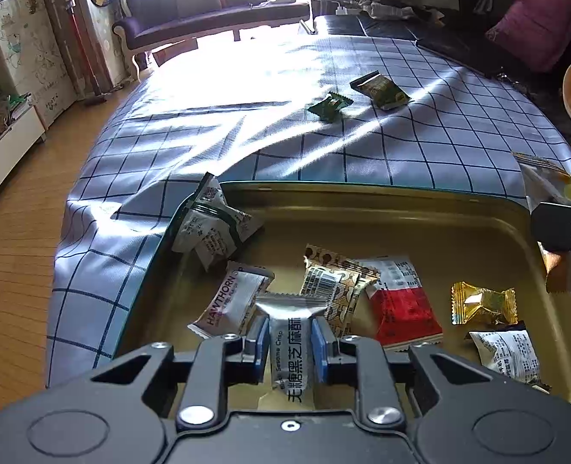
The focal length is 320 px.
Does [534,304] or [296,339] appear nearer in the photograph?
[296,339]

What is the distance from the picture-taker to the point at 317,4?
212.7cm

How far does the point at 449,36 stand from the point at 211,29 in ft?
5.931

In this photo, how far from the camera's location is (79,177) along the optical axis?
333 millimetres

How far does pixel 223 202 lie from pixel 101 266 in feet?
0.344

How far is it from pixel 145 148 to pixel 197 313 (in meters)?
0.229

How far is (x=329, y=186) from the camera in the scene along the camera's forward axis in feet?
0.868

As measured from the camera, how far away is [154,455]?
4.4cm

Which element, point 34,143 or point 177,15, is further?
point 177,15

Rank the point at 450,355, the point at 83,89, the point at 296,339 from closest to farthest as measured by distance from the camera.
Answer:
the point at 450,355 → the point at 296,339 → the point at 83,89

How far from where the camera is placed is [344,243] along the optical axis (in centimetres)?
25.6

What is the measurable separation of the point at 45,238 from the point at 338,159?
4.684ft

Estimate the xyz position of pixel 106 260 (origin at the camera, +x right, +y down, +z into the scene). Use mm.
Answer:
(-134, 20, 214)

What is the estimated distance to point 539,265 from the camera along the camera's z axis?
0.214 metres

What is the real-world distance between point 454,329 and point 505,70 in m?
1.494

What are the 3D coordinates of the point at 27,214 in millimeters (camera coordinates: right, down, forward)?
(-1365, -107, 1293)

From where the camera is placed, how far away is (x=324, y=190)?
0.876 feet

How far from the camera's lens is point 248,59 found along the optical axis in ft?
1.594

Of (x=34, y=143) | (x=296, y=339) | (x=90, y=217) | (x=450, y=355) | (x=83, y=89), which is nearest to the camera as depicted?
(x=450, y=355)

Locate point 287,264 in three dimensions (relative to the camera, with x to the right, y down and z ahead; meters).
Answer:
(0.001, 0.025, 0.247)

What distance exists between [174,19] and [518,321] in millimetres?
3023

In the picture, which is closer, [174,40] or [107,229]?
[107,229]

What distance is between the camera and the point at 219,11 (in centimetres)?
221.9
